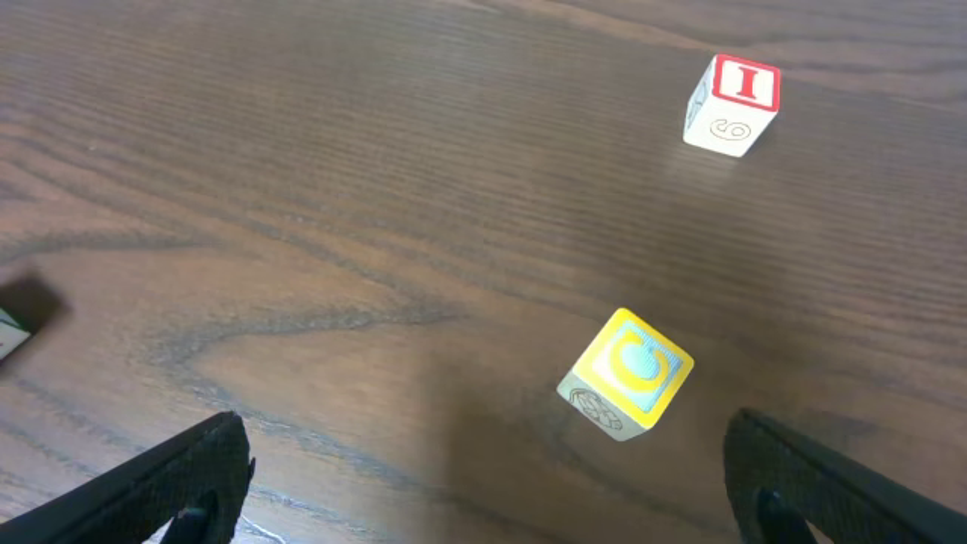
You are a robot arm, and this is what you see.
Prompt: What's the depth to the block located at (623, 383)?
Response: 6.1 inches

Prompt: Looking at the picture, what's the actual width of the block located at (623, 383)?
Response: 1.1 inches

